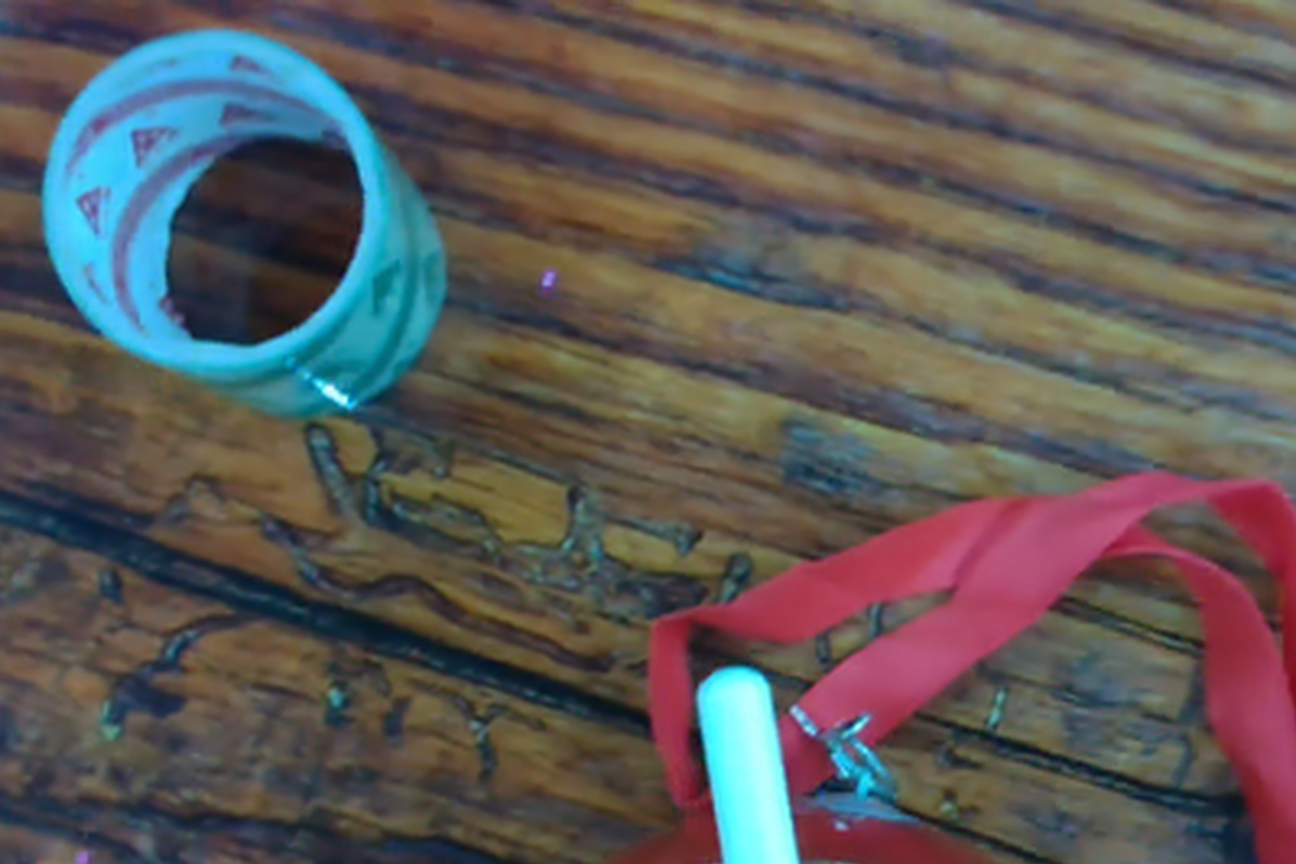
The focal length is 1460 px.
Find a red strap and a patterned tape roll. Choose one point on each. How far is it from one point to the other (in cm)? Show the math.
Red strap: pixel (998, 553), depth ≈ 42.1 cm
Patterned tape roll: pixel (212, 92), depth ≈ 39.8 cm
Gap across the image ≈ 24.8 cm
Depth gap = 42.1 - 39.8 = 2.3 cm
Straight-line distance = √(gap across the image² + depth gap²) = √(24.8² + 2.3²) = 24.9 cm
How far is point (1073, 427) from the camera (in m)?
0.43
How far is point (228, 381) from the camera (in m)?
0.38
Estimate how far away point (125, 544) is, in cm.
42.9
